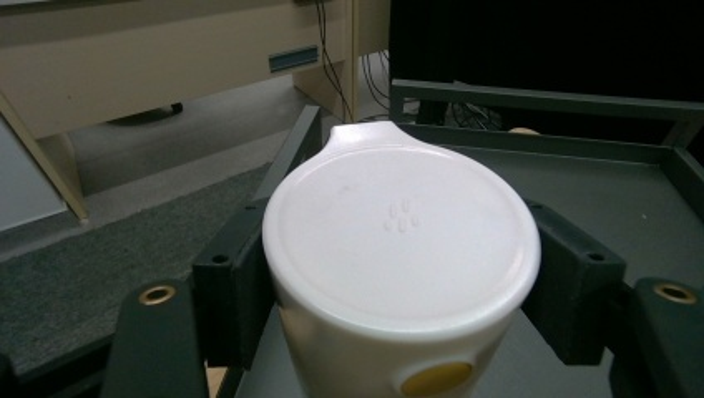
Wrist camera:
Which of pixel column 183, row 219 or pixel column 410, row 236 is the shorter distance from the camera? Pixel column 410, row 236.
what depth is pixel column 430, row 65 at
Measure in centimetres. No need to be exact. 151 cm.
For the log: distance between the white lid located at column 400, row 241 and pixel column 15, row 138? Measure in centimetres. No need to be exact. 142 cm.
